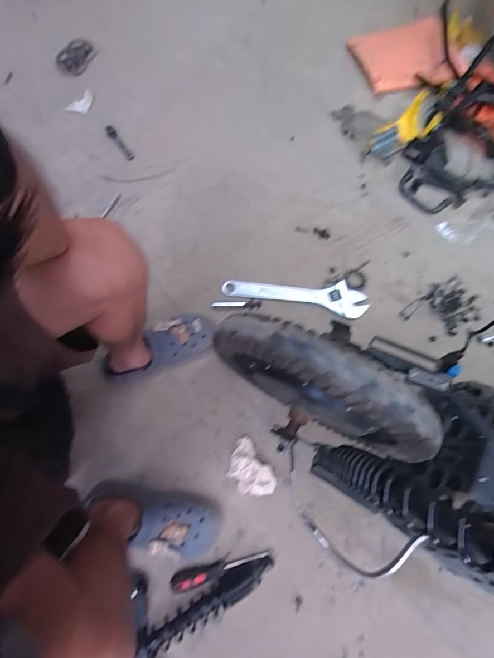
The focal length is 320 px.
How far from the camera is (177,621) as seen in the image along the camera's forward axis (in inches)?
22.59

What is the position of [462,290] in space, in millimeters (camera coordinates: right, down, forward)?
(552, -98, 829)

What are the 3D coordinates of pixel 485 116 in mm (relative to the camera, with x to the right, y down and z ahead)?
(695, -620, 944)

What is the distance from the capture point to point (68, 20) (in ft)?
3.737

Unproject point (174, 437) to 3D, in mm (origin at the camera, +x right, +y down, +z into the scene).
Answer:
(-158, 239, 710)

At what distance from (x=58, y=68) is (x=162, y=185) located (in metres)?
0.507

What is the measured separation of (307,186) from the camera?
881 millimetres

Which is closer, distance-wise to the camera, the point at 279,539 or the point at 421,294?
the point at 279,539

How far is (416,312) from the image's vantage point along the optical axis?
81.4cm

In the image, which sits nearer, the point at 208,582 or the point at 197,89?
the point at 208,582

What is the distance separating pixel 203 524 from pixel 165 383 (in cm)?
29.1

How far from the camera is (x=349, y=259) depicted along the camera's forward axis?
0.841m

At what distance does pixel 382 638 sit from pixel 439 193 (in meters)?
1.029

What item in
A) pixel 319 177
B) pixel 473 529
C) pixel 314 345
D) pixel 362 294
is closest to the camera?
pixel 473 529

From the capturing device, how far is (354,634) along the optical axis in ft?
2.010

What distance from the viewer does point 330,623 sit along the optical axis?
0.614m

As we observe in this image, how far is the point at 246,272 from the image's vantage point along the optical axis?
84.2 centimetres

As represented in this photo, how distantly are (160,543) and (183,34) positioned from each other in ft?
4.349

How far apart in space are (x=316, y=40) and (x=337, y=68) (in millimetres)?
129

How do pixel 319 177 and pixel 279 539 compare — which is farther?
pixel 319 177

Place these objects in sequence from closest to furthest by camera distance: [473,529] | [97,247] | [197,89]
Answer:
[473,529] < [97,247] < [197,89]

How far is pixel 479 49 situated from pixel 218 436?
1351 millimetres

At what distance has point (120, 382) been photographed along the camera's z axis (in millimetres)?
735
